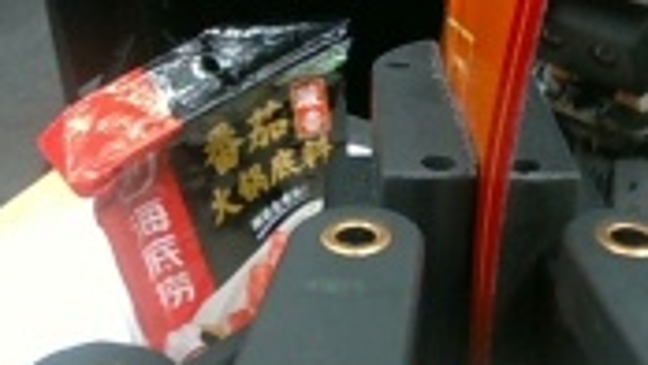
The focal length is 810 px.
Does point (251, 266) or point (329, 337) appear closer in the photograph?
point (329, 337)

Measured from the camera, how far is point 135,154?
0.333m

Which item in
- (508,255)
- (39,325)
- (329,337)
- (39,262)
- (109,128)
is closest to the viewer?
(329,337)

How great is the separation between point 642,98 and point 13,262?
0.461m

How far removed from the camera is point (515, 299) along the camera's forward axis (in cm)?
8.8

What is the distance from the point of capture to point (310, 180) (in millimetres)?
431

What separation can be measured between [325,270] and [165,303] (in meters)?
0.330

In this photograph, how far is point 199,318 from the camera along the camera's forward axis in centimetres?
40.2

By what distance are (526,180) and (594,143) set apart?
18.1 centimetres

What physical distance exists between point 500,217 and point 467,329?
1.5 cm

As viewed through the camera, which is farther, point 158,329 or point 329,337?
point 158,329

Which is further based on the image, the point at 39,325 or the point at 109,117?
the point at 39,325

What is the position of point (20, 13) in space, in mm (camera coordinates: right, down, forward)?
(-922, -521, 2531)

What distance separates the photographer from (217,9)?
5.000 ft

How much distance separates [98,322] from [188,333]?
5.54 inches

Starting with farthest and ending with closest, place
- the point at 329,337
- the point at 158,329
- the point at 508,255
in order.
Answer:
the point at 158,329, the point at 508,255, the point at 329,337

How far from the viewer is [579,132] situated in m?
0.254

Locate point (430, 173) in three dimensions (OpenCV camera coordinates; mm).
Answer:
(12, -1, 87)

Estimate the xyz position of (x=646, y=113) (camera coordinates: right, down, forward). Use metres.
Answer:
(0.102, -0.022, 0.247)

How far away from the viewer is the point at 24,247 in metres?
0.595

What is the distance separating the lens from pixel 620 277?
7.0 cm

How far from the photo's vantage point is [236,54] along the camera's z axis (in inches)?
14.25
